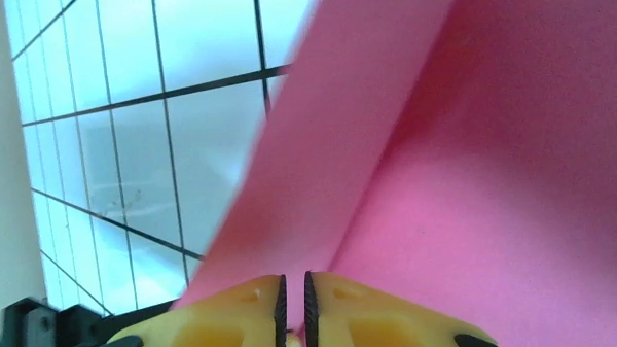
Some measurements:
fingers to the paper seen at (483, 217) forward along the gripper's pointing direction	1.0 inches.
the paper seen at (483, 217) left/right from fingers	Right: 2.1 inches.
